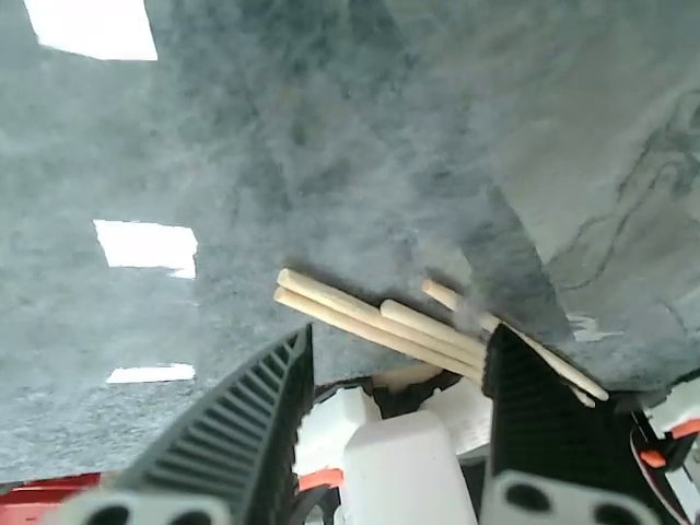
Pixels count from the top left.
> Camera distance of the surface at column 697, row 188 in inches?
~5.3 in
> Pick the farther one: the surface at column 101, row 127 or the surface at column 690, row 161.
The surface at column 690, row 161
> What's the distance to the surface at column 303, row 115 from the camera position in inches?
~3.8 in
> Can you tell if the surface at column 307, row 83 is closer to the camera than the surface at column 651, row 118?
Yes
> Estimate the camera's range to the surface at column 172, row 406. In inches, please.
~7.4 in
